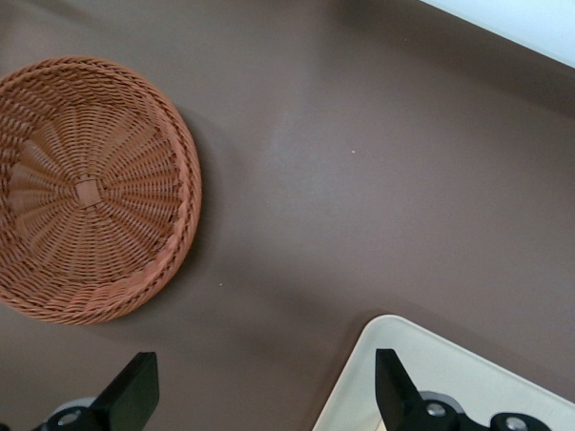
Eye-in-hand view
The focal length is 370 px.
(1) i need the depth for the basket @ x=89, y=192
Solution: 0.445 metres
(2) i need the depth for the surface at x=203, y=277
Solution: 0.447 metres
(3) i need the depth for the surface at x=141, y=253
Solution: 0.441 metres
(4) i need the depth for the surface at x=130, y=79
Solution: 0.401 metres
